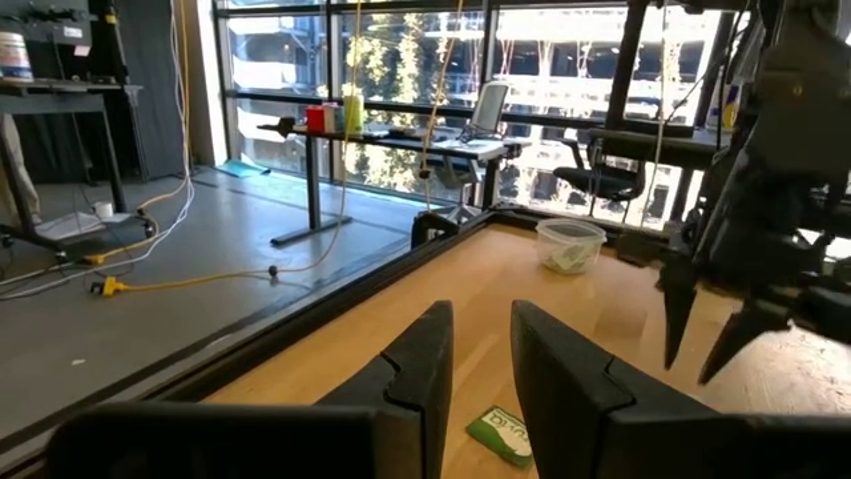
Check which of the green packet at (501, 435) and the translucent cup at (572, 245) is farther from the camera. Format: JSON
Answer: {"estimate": "translucent cup"}
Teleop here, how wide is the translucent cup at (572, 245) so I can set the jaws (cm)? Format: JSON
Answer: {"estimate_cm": 8.8}
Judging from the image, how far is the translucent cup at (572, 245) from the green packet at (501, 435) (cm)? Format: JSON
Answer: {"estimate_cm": 33.9}
